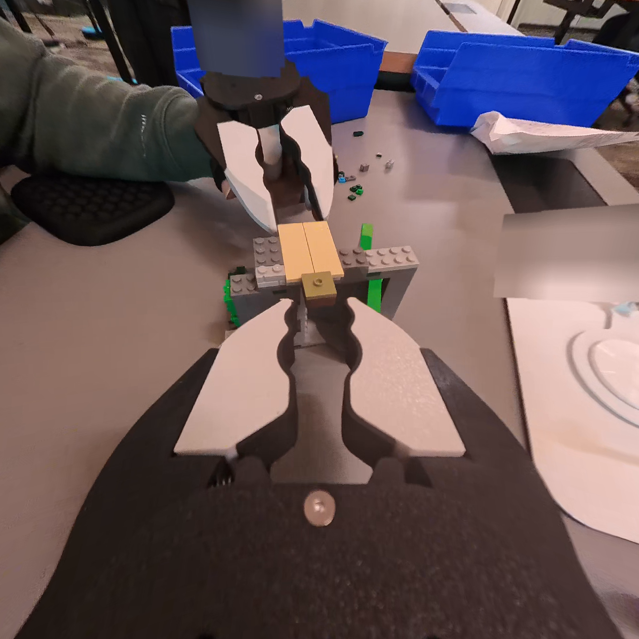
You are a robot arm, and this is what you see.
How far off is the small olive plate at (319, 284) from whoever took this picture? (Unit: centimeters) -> 13.8 cm.
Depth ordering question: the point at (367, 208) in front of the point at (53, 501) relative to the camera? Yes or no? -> No.
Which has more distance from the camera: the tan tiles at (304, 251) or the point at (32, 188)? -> The point at (32, 188).
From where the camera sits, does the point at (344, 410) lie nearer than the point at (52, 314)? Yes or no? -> Yes.
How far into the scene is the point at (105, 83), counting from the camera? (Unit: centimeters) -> 27.7 cm.
